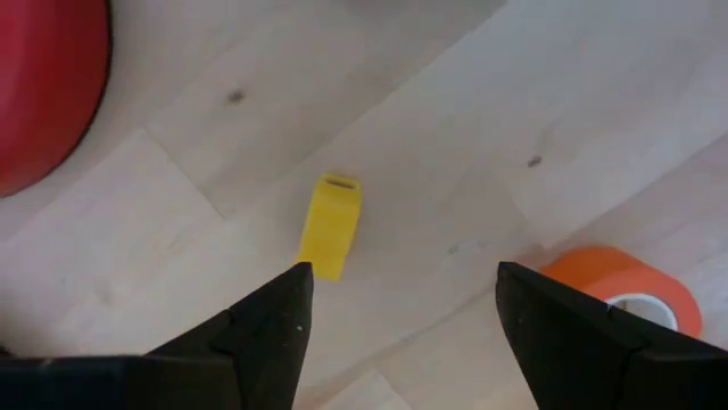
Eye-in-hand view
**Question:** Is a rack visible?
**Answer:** no

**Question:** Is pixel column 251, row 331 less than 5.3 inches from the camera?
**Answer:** yes

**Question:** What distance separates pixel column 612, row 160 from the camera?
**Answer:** ~5.7 inches

